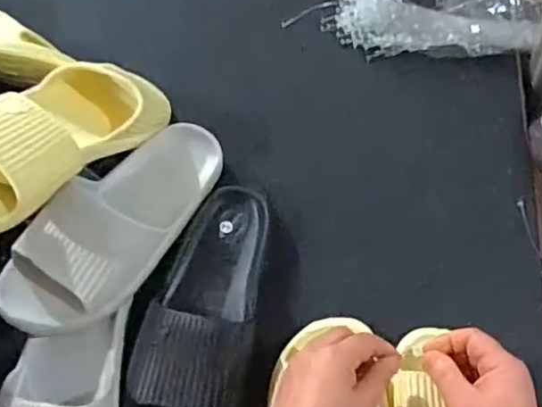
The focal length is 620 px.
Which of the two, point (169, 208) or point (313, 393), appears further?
point (169, 208)

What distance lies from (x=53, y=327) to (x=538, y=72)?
59.5cm

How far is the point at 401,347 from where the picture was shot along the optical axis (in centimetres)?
55.9

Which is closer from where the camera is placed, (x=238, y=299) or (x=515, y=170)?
(x=238, y=299)

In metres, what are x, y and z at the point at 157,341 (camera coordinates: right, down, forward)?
(-0.099, 0.120, 0.542)

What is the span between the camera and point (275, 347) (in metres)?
0.582

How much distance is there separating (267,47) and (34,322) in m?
0.410

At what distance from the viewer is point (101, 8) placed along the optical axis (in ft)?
2.607

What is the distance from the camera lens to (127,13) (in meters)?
0.788

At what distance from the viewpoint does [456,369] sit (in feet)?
1.552

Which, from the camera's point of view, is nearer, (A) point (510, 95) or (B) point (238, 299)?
(B) point (238, 299)

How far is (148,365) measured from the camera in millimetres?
542

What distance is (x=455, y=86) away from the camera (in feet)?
2.362

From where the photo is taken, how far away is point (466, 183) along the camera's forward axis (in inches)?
26.16

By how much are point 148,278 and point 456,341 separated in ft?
0.936

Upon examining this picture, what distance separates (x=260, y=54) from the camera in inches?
29.61

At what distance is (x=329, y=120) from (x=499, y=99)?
0.629 ft

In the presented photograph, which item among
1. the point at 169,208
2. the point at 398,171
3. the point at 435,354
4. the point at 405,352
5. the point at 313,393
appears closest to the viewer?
the point at 313,393

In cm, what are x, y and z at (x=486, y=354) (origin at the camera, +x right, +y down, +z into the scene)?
(16.3, 11.4, 46.6)

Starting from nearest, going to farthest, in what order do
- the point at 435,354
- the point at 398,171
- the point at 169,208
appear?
the point at 435,354 < the point at 169,208 < the point at 398,171

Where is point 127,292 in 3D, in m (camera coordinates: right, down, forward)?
(-0.133, 0.082, 0.578)

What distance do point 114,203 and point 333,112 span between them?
0.271 meters

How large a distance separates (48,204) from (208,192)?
15.3 centimetres
